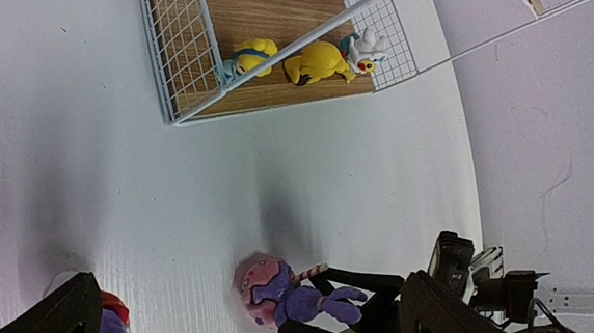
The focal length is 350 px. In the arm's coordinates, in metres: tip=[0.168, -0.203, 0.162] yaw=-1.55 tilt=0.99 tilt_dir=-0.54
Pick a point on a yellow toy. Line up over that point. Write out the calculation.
Yellow toy: at (320, 60)
Spot straight below the gripper: (100, 257)
Error right in the image: about 0.161 m
Error up in the image: about 0.174 m
Image right, in the arm's axes = (cos(yaw), sin(yaw)) = (cos(-1.55), sin(-1.55)) = (0.021, -1.000)
Image up, in the arm's axes = (-sin(yaw), cos(yaw)) = (1.000, 0.021)
Move = error right * image right + error up * image up = 0.161 * (0.021, -1.000) + 0.174 * (1.000, 0.021) = (0.177, -0.157) m
New position = tip + move = (0.168, -0.203) + (0.177, -0.157) = (0.345, -0.360) m
Length of the move = sqrt(0.177^2 + (-0.157)^2) = 0.237 m
Lined up already (within 0.02 m)? 0.237 >= 0.02, so no
